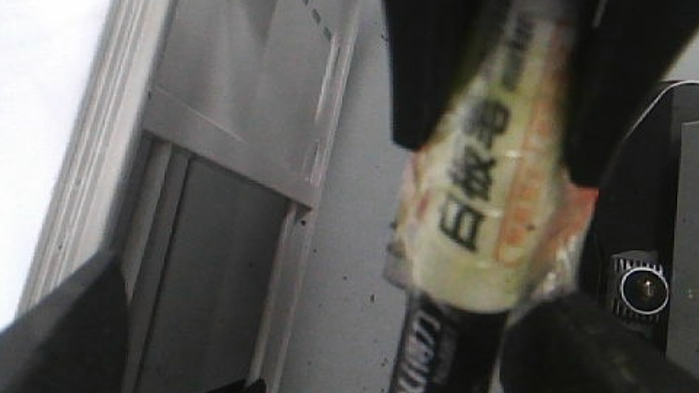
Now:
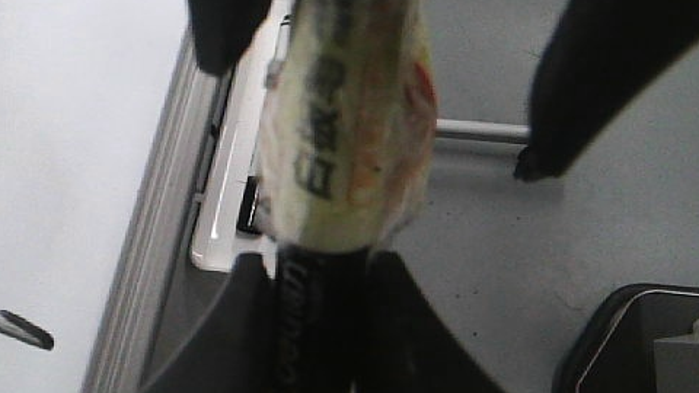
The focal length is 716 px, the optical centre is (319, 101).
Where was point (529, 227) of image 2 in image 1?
hidden
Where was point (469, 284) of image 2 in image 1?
hidden
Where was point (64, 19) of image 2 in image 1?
out of view
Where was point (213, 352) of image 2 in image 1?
on the gripper
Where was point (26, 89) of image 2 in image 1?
out of view
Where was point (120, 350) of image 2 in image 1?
out of view
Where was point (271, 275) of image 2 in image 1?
on the gripper
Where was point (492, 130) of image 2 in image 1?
out of view
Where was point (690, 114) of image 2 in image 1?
out of view
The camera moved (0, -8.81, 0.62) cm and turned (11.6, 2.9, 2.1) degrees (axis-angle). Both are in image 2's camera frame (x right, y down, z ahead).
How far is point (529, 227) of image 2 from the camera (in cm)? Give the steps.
Same point in image 1: hidden, so can't triangulate
Depth ≈ 104.5 cm
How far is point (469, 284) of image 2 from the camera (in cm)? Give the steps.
Same point in image 1: hidden, so can't triangulate
Depth ≈ 102.3 cm
